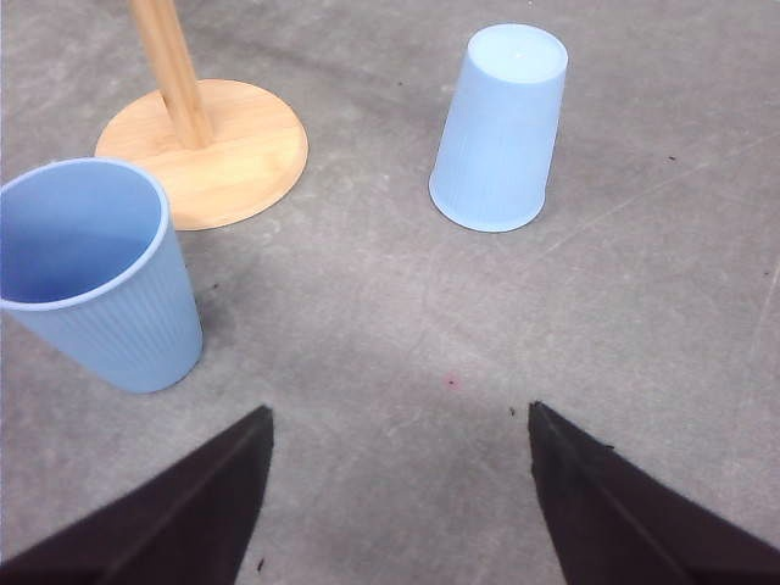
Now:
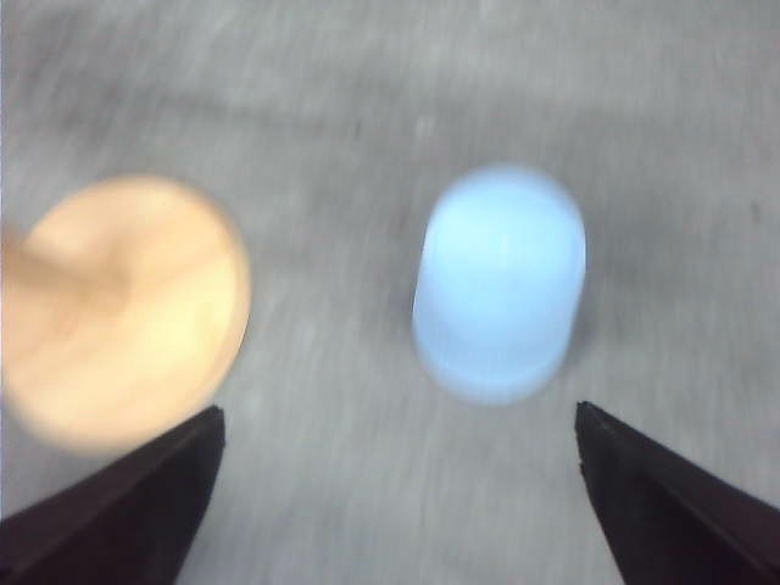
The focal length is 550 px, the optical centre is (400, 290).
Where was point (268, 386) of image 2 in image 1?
[311, 211]
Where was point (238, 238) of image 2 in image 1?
[302, 126]
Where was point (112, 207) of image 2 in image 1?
[213, 91]
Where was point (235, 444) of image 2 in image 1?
[282, 237]
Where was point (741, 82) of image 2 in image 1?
[659, 92]
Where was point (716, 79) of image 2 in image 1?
[642, 88]
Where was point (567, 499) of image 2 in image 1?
[537, 297]
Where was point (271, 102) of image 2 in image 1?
[338, 62]
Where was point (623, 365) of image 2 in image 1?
[580, 224]
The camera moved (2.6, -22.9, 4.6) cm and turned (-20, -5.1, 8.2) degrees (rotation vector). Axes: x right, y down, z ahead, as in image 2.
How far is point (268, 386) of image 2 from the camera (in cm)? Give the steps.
Same point in image 1: (311, 211)
Lens distortion: small
Without the rotation = (311, 211) rotated by (20, 5.1, -8.2) degrees = (327, 11)
Shift in y = 11 - 386 = -375 px
Pixels from centre = 11 - 290 = -279 px
Depth = (focal length * move down - pixels from centre * move ahead) / shift = (550 * (-22.9) - (-279) * 4.6) / (-375) = (-12595 - (-1283.4)) / (-375) = -11311.6 / (-375) = 30.2 cm
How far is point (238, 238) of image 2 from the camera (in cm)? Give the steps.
Same point in image 1: (302, 126)
Lens distortion: small
Without the rotation = (302, 126) rotated by (20, 5.1, -8.2) degrees = (297, -97)
Shift in y = -97 - 238 = -335 px
Pixels from centre = -97 - 290 = -387 px
Depth = (focal length * move down - pixels from centre * move ahead) / shift = (550 * (-22.9) - (-387) * 4.6) / (-335) = (-12595 - (-1780.2)) / (-335) = -10814.8 / (-335) = 32.3 cm
